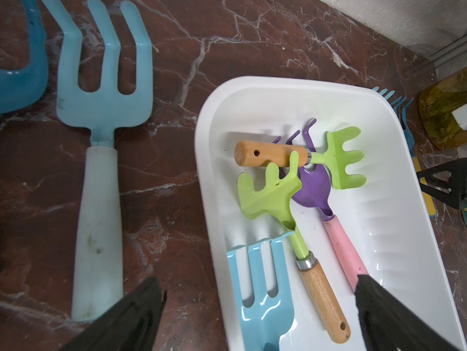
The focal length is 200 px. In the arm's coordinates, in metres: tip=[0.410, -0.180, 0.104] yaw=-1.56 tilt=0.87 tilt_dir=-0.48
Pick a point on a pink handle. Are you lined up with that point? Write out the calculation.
Pink handle: at (353, 266)
Going straight down, the gripper lands at: (207, 262)
Gap right in the picture ≈ 0.163 m
Gap up in the picture ≈ -0.013 m
Picture right, in the arm's axes = (cos(yaw), sin(yaw)) = (cos(-1.56), sin(-1.56)) = (0.011, -1.000)
Picture up, in the arm's axes = (-sin(yaw), cos(yaw)) = (1.000, 0.011)
Move = gap right · picture right + gap up · picture up = 0.163 · (0.011, -1.000) + (-0.013) · (1.000, 0.011) = (-0.011, -0.163) m
Goal = tip + move = (0.410, -0.180) + (-0.011, -0.163) = (0.399, -0.343) m
Distance to move = √((-0.011)² + (-0.163)²) = 0.163 m
Lined up (within 0.02 m)? 0.163 ≥ 0.02, so no
